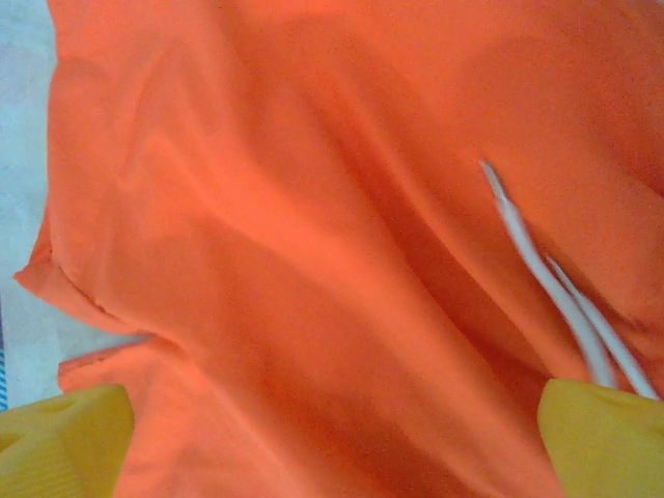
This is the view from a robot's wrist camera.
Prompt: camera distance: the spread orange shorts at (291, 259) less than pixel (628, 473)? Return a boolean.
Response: false

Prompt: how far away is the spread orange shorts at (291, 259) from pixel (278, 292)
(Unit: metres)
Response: 0.023 m or so.

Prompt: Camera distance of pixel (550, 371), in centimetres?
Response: I'd say 16.2 cm.

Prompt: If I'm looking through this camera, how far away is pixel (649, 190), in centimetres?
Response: Pixel (649, 190) sits about 14.1 cm away.

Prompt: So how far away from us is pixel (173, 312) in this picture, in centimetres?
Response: It's 26.9 cm away.

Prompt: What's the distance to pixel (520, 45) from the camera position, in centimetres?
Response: The depth is 16.1 cm.

